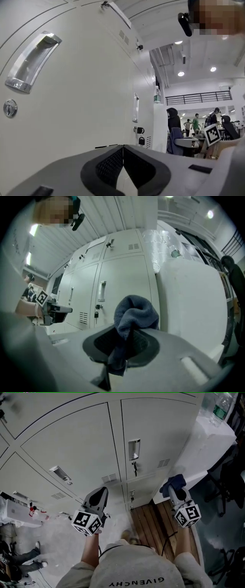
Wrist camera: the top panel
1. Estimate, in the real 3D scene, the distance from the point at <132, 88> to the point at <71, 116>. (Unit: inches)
roughly 8.3 in
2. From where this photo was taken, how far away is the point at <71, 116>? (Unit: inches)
roughly 3.9 in
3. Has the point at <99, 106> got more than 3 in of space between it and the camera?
yes
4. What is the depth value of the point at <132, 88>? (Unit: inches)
roughly 10.5 in
